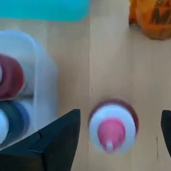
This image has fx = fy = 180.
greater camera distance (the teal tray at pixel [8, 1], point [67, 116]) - The teal tray at pixel [8, 1].
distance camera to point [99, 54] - 198 millimetres.
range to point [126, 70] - 192 millimetres.
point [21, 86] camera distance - 146 millimetres.
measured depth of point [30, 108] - 152 millimetres.
